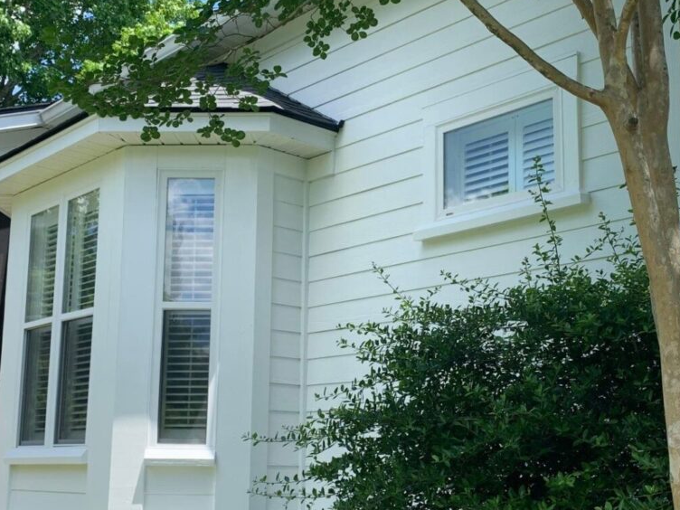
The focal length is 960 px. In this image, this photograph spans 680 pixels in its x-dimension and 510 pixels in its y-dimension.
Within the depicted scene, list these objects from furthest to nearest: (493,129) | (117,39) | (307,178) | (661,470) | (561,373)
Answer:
1. (307,178)
2. (493,129)
3. (117,39)
4. (561,373)
5. (661,470)

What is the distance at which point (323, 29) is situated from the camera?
5.15 meters

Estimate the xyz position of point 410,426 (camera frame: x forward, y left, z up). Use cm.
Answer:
(393, -29, -71)

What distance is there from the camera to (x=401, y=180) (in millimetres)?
6554

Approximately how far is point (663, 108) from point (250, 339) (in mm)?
3856

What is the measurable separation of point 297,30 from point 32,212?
278 cm

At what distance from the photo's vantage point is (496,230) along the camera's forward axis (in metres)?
5.82

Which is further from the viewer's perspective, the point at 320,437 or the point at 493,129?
the point at 493,129

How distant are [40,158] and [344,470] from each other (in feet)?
14.7

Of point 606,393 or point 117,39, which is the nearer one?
point 606,393

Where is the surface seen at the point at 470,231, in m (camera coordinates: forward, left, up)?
(5.94, -0.81, 0.14)

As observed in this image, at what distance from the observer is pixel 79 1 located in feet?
59.5

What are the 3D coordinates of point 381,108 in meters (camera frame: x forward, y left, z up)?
(6.85, -0.29, 1.04)

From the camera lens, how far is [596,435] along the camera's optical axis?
3.54 m

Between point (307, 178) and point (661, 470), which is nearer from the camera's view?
point (661, 470)

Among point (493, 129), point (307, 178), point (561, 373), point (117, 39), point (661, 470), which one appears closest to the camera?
point (661, 470)

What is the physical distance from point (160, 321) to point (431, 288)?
6.67ft

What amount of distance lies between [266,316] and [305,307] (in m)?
0.36

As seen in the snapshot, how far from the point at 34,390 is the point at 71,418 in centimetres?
71

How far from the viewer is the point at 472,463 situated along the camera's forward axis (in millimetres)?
3811

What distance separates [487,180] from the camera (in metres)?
6.02

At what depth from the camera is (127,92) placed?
4.60 meters

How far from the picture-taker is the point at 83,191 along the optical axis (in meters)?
7.57
